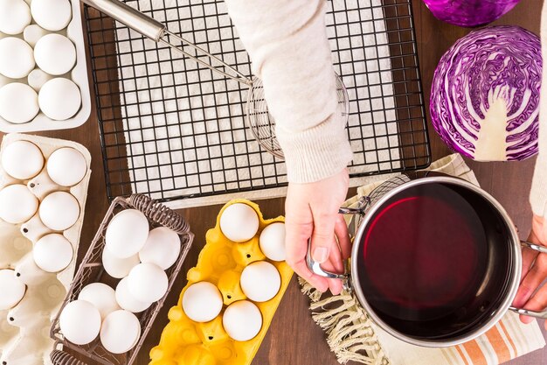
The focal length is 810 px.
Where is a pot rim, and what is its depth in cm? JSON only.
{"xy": [513, 272], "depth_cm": 84.8}
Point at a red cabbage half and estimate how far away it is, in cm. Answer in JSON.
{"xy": [489, 94], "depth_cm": 94.5}
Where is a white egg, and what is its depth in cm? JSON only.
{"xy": [127, 233], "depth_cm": 95.1}
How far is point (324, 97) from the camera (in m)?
0.79
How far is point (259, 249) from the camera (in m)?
1.00
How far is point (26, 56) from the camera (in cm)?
99.5
